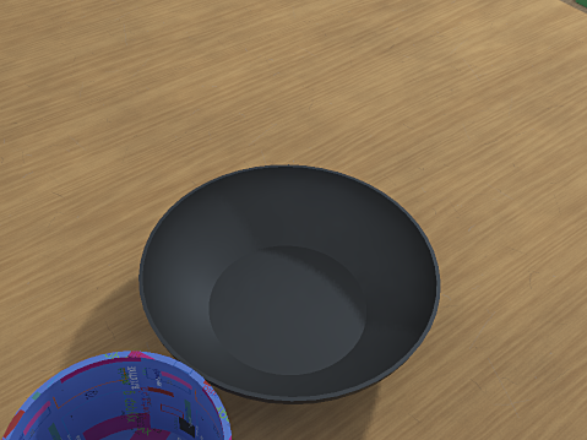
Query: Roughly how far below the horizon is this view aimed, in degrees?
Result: 46 degrees.
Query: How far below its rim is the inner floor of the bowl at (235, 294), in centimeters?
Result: 3 cm.
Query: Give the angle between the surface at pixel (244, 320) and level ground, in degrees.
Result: 0 degrees.
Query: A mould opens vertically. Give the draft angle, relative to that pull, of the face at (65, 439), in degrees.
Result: 4 degrees.
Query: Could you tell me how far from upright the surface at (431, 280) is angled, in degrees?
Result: 24 degrees.
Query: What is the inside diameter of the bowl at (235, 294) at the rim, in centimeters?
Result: 14 cm.
